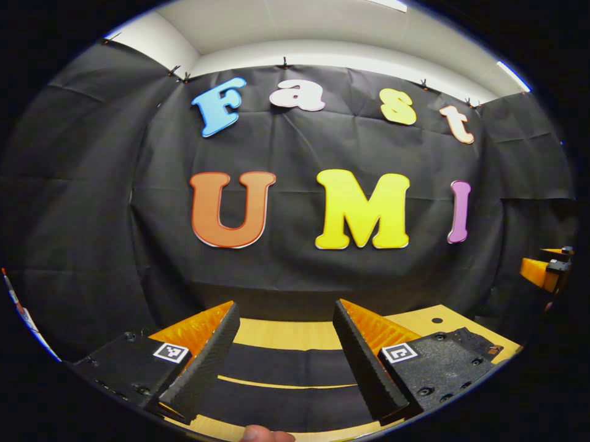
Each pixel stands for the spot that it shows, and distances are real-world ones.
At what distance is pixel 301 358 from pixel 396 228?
1.891ft

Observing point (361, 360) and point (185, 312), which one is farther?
point (185, 312)

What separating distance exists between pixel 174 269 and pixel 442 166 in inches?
47.87

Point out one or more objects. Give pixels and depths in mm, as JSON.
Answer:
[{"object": "wooden table", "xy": [281, 334], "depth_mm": 543}]

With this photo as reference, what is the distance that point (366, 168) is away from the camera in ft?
2.099

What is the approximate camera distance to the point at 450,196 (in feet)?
2.068

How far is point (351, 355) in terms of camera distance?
0.264 feet

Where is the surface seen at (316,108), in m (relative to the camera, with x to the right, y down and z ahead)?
(0.085, -0.482, 0.631)

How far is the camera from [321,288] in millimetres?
664

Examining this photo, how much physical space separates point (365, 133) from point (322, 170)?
24.1 cm

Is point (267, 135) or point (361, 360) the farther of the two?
point (267, 135)

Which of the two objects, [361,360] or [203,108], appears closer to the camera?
[361,360]

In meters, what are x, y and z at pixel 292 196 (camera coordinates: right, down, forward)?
(-0.007, -0.095, 0.656)

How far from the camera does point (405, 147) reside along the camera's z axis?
24.78 inches

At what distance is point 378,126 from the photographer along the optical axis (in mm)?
630

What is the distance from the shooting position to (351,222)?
2.136 ft

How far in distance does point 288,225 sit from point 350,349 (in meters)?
0.580

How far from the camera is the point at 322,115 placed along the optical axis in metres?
0.631
